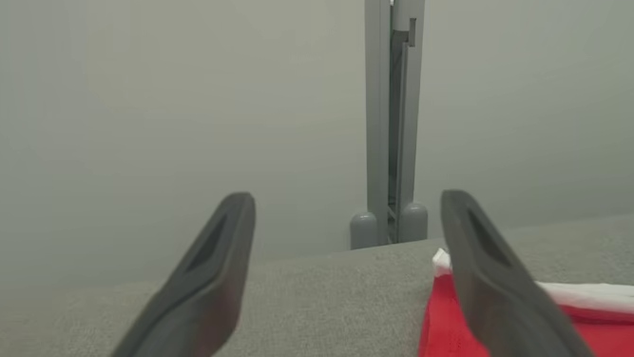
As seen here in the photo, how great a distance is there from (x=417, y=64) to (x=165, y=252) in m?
0.416

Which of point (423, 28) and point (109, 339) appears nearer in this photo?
point (109, 339)

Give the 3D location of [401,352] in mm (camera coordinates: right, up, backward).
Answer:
(48, -99, -263)

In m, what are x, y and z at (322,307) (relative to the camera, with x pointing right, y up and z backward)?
(0.004, -0.085, -0.308)

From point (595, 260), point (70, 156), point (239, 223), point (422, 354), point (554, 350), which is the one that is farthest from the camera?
point (70, 156)

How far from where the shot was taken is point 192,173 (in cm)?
60.2

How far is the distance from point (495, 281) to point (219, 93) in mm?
520

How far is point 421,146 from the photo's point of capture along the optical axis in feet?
2.073

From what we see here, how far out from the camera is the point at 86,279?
0.649 m

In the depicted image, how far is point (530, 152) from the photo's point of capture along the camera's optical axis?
2.115 feet

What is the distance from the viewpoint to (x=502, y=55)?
1.910 ft

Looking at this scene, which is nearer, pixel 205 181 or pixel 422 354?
pixel 422 354

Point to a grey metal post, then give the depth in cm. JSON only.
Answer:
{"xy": [378, 28], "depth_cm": 55.2}

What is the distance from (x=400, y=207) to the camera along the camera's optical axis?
0.672m

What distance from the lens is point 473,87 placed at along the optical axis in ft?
1.963

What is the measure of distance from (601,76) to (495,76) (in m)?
0.154

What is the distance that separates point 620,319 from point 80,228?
600 mm

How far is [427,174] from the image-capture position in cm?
65.1
